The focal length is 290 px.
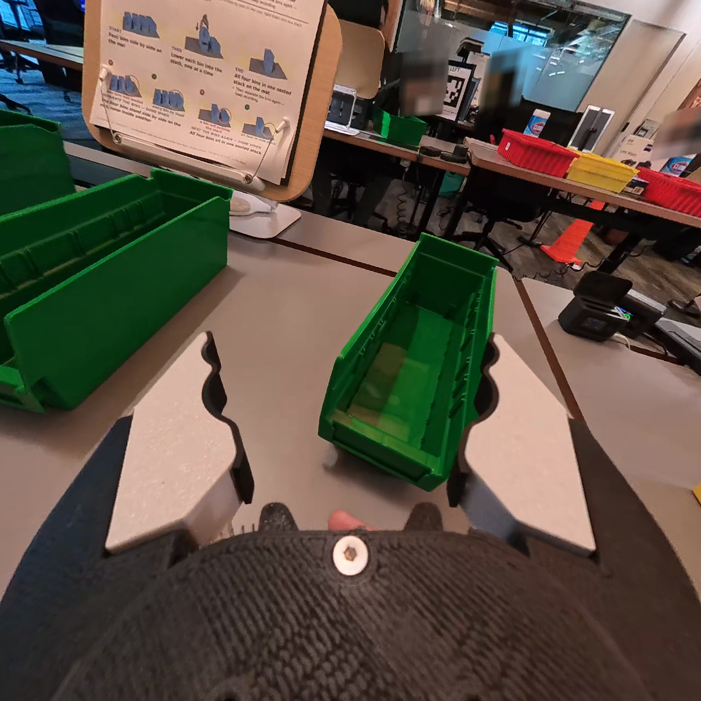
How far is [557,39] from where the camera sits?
4.71 metres

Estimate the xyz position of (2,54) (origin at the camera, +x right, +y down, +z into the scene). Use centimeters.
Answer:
(-402.8, -342.3, 340.6)

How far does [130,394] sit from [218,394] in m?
0.22

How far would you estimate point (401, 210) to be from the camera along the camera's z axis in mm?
2853

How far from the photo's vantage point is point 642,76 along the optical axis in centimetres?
471.6

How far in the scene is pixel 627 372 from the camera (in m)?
0.44

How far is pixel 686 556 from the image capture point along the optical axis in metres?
0.26

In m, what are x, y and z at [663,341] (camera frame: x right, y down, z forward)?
(0.560, -0.016, 0.527)

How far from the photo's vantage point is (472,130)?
233.3cm

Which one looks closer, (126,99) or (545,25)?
(126,99)

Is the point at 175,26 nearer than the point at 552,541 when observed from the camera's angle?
No

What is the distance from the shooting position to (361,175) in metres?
1.83

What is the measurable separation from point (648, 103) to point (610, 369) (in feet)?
24.56

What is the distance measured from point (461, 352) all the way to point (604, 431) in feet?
0.68

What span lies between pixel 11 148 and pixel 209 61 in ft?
0.86

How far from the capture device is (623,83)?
4809 millimetres

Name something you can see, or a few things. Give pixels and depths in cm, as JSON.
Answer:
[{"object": "larger-looking green bin", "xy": [106, 273], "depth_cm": 22.2}, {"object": "instruction sheet", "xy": [204, 83], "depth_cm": 39.3}]

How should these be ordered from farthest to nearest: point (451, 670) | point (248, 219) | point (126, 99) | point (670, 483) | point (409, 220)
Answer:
point (409, 220), point (248, 219), point (126, 99), point (670, 483), point (451, 670)
